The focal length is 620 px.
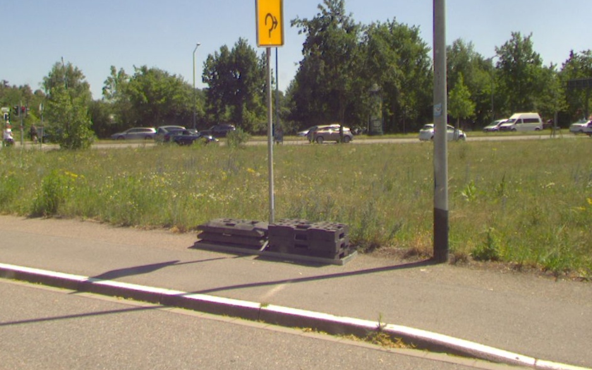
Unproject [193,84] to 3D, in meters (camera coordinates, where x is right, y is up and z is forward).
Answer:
(-12.64, 11.73, 74.41)

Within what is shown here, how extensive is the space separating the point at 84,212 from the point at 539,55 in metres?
82.3

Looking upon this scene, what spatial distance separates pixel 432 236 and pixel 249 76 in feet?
202

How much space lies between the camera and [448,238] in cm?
671

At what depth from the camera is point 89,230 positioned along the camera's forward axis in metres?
8.47

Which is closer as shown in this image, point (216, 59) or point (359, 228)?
point (359, 228)

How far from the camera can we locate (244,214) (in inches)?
351

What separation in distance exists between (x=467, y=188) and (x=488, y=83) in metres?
74.9

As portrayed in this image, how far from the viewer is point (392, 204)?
10.3 metres

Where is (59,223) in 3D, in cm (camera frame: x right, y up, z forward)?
(-348, -56, 888)

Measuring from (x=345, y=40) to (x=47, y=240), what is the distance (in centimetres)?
3885

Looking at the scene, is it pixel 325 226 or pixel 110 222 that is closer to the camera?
pixel 325 226

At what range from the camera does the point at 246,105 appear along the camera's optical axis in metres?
78.3

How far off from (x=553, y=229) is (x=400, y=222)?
6.06 ft

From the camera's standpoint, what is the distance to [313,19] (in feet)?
149

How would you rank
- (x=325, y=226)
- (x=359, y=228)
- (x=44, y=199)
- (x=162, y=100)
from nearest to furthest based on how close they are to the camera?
(x=325, y=226)
(x=359, y=228)
(x=44, y=199)
(x=162, y=100)

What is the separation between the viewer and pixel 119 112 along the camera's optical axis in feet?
237

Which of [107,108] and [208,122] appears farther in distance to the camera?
[208,122]

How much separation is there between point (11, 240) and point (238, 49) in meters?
61.7

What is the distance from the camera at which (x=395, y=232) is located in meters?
7.34

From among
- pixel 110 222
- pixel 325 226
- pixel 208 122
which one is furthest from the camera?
pixel 208 122

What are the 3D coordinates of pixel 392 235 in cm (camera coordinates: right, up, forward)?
(110, -56, 747)

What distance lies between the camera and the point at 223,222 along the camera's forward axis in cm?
735
